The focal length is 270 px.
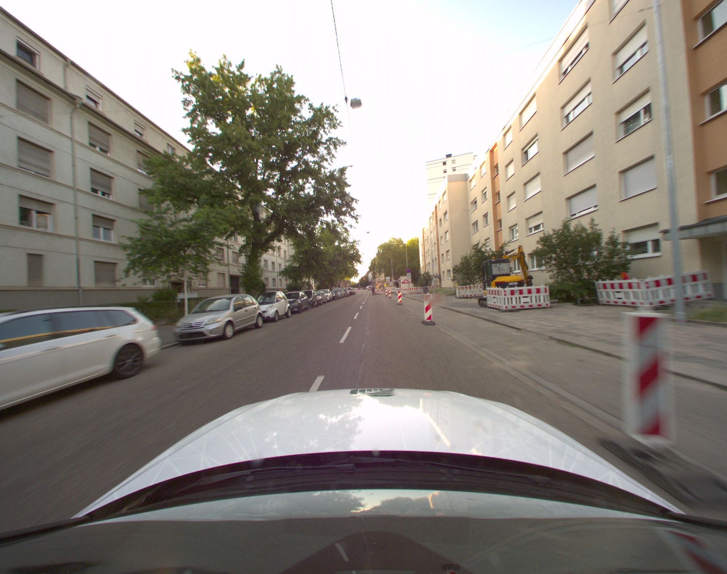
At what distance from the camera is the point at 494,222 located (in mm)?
27933

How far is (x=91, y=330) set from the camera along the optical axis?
4.69m

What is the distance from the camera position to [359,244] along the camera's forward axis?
6801 cm

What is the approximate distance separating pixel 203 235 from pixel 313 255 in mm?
24912

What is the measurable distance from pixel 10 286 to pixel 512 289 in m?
24.3

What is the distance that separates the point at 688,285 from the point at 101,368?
17.3 metres

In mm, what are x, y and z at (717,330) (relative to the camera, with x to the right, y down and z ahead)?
(7956, 1005, 6198)

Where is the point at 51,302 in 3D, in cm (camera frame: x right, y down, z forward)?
(-1766, 92, 1517)

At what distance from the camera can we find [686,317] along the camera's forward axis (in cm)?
739

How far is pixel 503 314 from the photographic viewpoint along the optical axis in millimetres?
11744

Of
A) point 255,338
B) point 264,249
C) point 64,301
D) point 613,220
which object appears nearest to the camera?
point 255,338

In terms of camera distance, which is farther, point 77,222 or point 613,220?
point 77,222

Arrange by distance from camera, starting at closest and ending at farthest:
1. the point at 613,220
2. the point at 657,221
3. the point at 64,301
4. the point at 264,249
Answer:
the point at 657,221 < the point at 613,220 < the point at 64,301 < the point at 264,249

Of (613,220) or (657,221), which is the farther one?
(613,220)

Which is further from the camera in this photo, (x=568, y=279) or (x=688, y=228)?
(x=568, y=279)

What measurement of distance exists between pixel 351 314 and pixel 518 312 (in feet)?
27.7

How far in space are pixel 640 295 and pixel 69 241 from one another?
3017 centimetres

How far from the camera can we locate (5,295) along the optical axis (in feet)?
43.5

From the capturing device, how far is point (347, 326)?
424 inches

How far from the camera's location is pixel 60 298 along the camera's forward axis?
15.6 m

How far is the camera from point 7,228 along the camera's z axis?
13.4m

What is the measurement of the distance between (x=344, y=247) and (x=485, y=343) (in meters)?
56.2

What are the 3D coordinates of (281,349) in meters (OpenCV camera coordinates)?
(-2.18, 1.59, 6.80)
